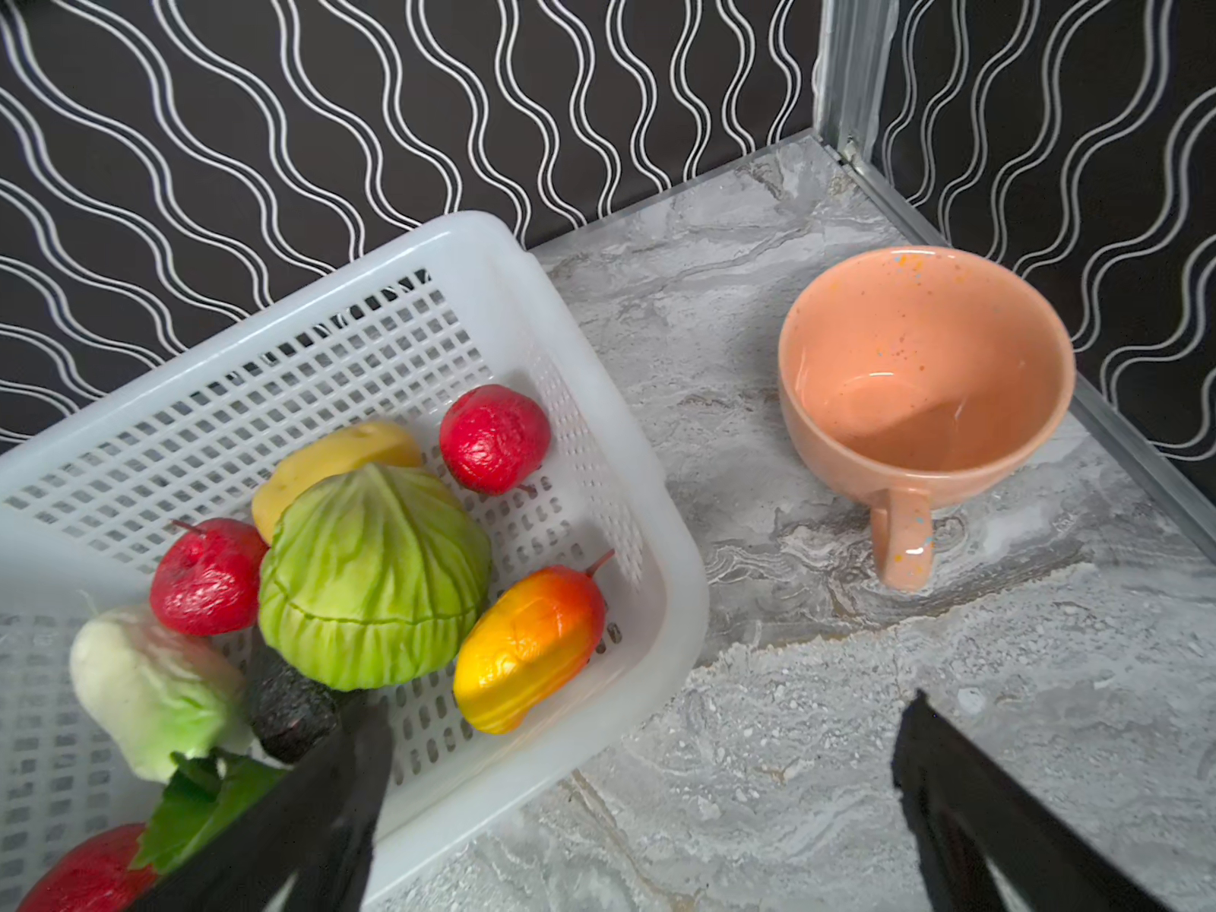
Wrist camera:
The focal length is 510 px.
(1) How wide is the peach-coloured cup where the fingers would close on it?
Solution: 11.4 centimeters.
(2) Which is closer: the basket, the green cabbage at (x=374, y=571)?
Solution: The green cabbage.
(3) distance from camera to the peach-coloured cup?
Solution: 28.2 centimeters.
